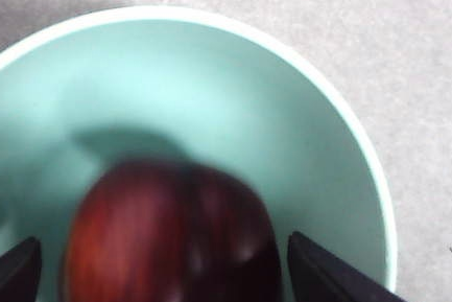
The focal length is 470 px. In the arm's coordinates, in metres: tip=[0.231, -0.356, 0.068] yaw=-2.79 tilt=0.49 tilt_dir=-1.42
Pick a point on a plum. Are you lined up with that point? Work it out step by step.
Plum: at (169, 281)
Spot straight below the gripper: (170, 248)
Error right in the image ≈ -0.002 m
Error up in the image ≈ -0.006 m
Image right, in the arm's axes = (cos(yaw), sin(yaw)) = (cos(-2.79), sin(-2.79)) = (-0.939, -0.344)
Image up, in the arm's axes = (-sin(yaw), cos(yaw)) = (0.344, -0.939)
Move = error right · image right + error up · image up = -0.002 · (-0.939, -0.344) + (-0.006) · (0.344, -0.939) = (0.000, 0.006) m
Target = tip + move = (0.231, -0.356) + (0.000, 0.006) = (0.231, -0.350) m
Distance to move = √(0.000² + 0.006²) = 0.006 m
Lined up (within 0.02 m)? 0.006 < 0.02, so yes
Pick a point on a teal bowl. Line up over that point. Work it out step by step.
Teal bowl: at (137, 60)
Spot straight below the gripper: (170, 248)
Error right in the image ≈ -0.008 m
Error up in the image ≈ 0.052 m
Image right, in the arm's axes = (cos(yaw), sin(yaw)) = (cos(-2.79), sin(-2.79)) = (-0.939, -0.344)
Image up, in the arm's axes = (-sin(yaw), cos(yaw)) = (0.344, -0.939)
Move = error right · image right + error up · image up = -0.008 · (-0.939, -0.344) + 0.052 · (0.344, -0.939) = (0.025, -0.046) m
Target = tip + move = (0.231, -0.356) + (0.025, -0.046) = (0.256, -0.402) m
Distance to move = √(0.025² + (-0.046)²) = 0.052 m
Already lined up (within 0.02 m)? 0.052 ≥ 0.02, so no
